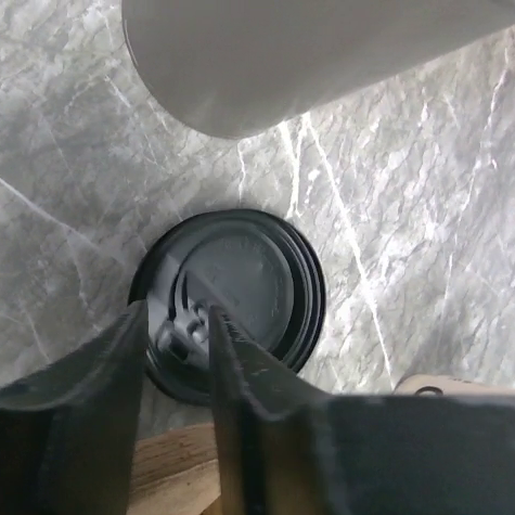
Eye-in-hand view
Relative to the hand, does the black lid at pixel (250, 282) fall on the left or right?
right
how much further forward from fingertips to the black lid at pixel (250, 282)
4.7 centimetres
